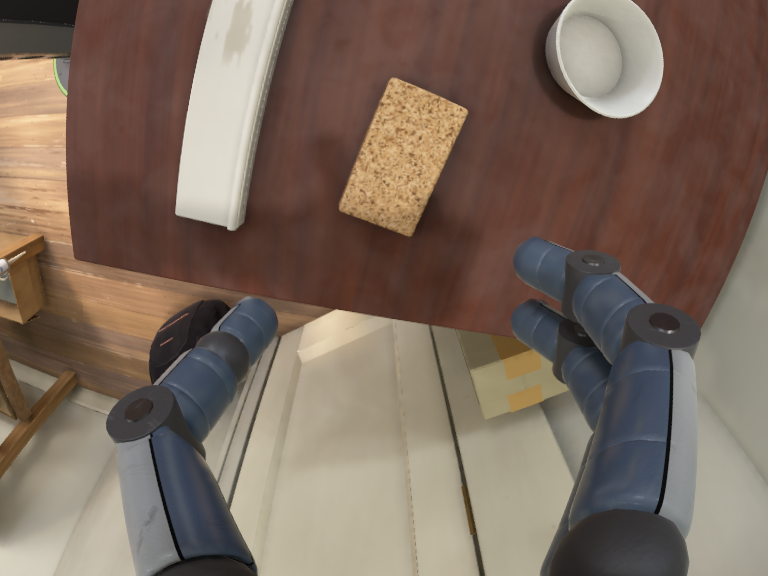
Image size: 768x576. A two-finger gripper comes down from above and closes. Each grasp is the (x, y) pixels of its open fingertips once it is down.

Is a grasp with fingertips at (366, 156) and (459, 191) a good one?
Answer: No

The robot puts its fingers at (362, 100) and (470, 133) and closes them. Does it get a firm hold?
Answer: Yes

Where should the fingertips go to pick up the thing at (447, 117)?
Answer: [[350, 136], [447, 175]]

